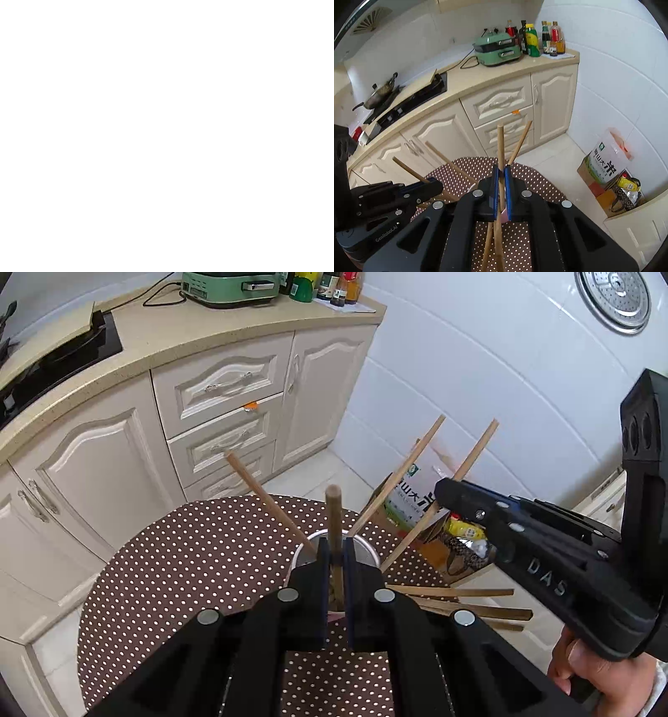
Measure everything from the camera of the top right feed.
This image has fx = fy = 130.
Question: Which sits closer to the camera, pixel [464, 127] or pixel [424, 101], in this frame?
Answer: Pixel [424, 101]

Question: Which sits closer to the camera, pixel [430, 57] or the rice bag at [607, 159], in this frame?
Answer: The rice bag at [607, 159]

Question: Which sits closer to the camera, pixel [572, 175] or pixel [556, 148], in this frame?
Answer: Pixel [572, 175]

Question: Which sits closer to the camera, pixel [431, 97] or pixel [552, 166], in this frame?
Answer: Pixel [431, 97]

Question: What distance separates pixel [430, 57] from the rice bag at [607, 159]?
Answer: 1462 mm

